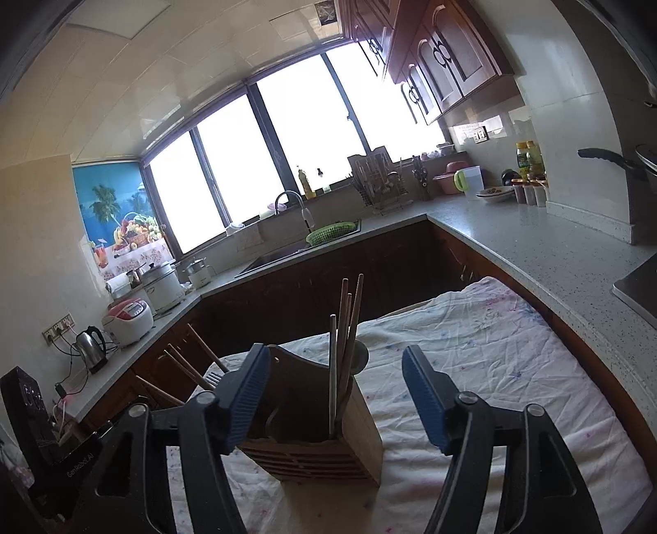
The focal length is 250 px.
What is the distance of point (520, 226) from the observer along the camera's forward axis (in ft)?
1.861

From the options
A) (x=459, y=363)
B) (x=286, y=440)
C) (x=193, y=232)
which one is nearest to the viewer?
(x=286, y=440)

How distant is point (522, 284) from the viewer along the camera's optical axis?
1.300 feet

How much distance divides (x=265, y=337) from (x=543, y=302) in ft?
4.784

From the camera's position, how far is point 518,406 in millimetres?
225

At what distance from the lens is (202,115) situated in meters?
1.656

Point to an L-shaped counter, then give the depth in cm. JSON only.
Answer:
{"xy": [534, 247], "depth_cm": 44.2}

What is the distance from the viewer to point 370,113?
1.603 metres

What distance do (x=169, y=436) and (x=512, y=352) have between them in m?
0.414

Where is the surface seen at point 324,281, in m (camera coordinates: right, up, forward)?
(-0.051, 0.005, 1.340)

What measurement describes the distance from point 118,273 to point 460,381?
2169 mm

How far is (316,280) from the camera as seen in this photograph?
1343mm

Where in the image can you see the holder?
[320,436]

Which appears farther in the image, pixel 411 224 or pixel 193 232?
pixel 193 232

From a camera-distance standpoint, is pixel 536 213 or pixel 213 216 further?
pixel 213 216

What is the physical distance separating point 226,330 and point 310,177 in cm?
121.7

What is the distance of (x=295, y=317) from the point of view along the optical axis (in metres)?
1.440

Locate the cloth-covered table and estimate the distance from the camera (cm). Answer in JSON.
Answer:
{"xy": [493, 349], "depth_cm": 33.2}

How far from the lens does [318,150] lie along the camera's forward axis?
1.752m

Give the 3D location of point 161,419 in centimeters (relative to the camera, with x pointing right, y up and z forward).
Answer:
(-6.0, -4.8, 6.4)
